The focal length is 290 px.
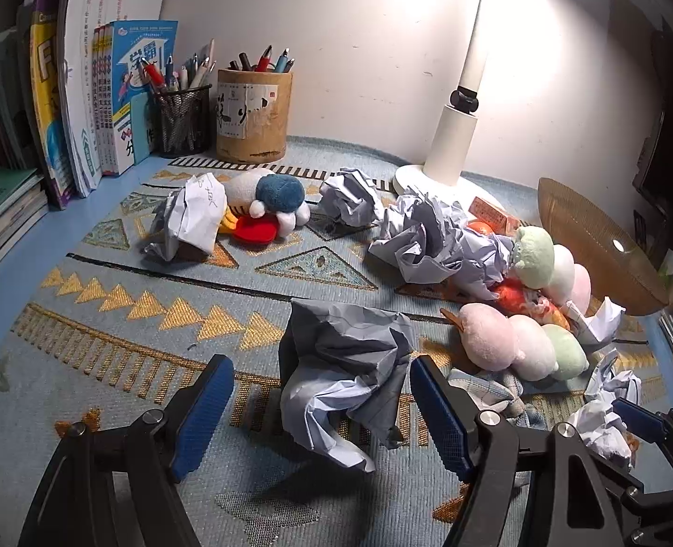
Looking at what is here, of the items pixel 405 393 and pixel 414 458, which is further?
pixel 405 393

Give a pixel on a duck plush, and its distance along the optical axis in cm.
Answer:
(271, 204), 21.1 cm

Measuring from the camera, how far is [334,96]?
35.5 centimetres

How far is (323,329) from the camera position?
9.7 cm

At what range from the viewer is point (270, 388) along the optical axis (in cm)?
13.7

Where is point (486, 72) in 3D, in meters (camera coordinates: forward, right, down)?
(0.301, 0.221, -0.289)

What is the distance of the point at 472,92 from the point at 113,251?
1.349 feet

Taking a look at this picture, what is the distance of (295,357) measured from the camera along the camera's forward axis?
11.0 cm

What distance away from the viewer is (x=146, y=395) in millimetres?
116

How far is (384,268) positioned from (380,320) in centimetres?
12.3

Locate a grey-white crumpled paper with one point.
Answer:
(342, 382)

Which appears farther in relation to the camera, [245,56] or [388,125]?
[388,125]

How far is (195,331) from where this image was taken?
0.152 metres

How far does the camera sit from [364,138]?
0.394 metres

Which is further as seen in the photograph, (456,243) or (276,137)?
(276,137)

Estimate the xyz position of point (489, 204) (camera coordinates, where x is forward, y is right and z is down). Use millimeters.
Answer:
(246, 148, -67)

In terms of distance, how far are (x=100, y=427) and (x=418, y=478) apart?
163 mm

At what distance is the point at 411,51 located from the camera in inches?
11.81

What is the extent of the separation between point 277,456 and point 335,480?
0.029 m
